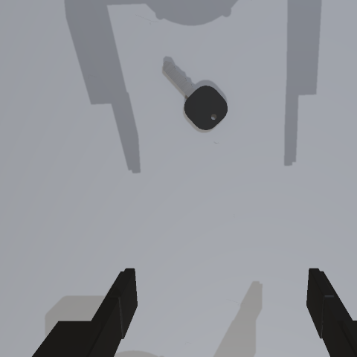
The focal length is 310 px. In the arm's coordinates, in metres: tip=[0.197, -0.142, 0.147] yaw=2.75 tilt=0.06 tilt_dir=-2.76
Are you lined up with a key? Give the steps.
Key: pixel (198, 100)
Where the gripper would land: (218, 240)
Error right in the picture ≈ -0.014 m
Error up in the picture ≈ 0.104 m
Picture right, in the arm's axes = (cos(yaw), sin(yaw)) = (cos(2.75), sin(2.75)) = (-0.924, 0.382)
Picture up, in the arm's axes = (-sin(yaw), cos(yaw)) = (-0.382, -0.924)
Move = error right × picture right + error up × picture up = -0.014 × (-0.924, 0.382) + 0.104 × (-0.382, -0.924) = (-0.027, -0.101) m
Goal = tip + move = (0.197, -0.142) + (-0.027, -0.101) = (0.170, -0.243) m
Length of the move = √((-0.027)² + (-0.101)²) = 0.105 m
Lined up (within 0.02 m)? 0.105 ≥ 0.02, so no
